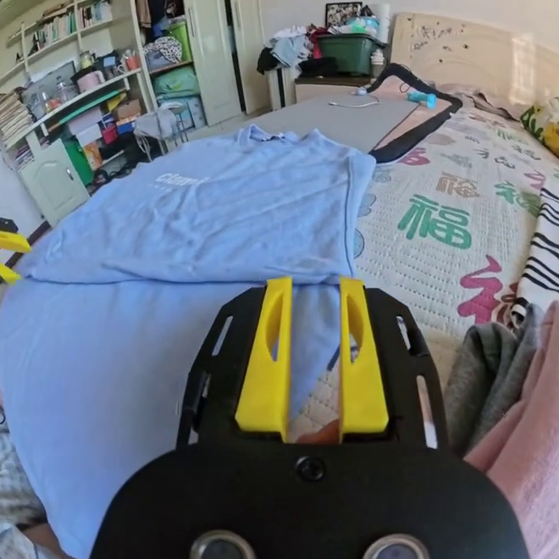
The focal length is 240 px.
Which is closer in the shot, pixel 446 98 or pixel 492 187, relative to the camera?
pixel 492 187

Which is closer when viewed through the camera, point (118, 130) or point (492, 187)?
point (492, 187)

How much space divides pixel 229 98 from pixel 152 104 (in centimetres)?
81.8

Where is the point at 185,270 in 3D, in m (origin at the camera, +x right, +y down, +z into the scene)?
(-0.100, -0.010, 0.248)

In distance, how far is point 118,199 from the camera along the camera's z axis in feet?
1.420

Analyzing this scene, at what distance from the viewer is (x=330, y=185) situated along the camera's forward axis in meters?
0.320

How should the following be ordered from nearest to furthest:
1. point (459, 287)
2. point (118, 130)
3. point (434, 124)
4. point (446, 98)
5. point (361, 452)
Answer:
point (361, 452) → point (459, 287) → point (434, 124) → point (446, 98) → point (118, 130)

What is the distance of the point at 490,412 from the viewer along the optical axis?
0.095m

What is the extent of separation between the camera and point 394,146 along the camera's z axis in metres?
0.436

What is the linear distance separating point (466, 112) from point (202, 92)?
2.236 m

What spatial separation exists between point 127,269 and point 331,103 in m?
0.953

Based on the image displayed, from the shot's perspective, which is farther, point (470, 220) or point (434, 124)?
point (434, 124)

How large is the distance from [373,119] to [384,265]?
630 mm

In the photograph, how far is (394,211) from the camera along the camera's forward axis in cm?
29.0

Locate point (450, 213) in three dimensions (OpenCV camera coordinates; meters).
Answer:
(0.236, -0.096, 0.274)

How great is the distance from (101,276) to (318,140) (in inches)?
17.49

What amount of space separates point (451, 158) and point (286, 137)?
0.363 metres

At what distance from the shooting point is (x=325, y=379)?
17.5 centimetres

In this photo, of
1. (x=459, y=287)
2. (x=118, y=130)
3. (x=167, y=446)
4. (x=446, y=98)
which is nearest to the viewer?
(x=167, y=446)

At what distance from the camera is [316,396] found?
0.555ft

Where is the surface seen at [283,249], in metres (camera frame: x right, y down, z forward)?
(0.004, -0.032, 0.251)

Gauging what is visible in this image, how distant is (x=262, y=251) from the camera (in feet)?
0.829

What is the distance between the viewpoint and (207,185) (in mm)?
374
